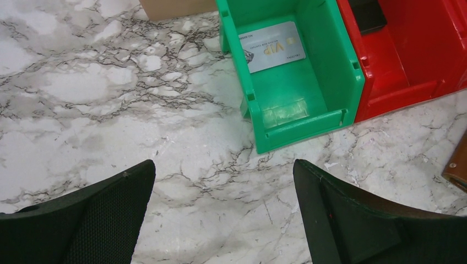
- What is the camera-relative position of the pale credit card, in centimeters, with the axes x forward, y right, z up?
= (31.5, 4.8, 12.0)
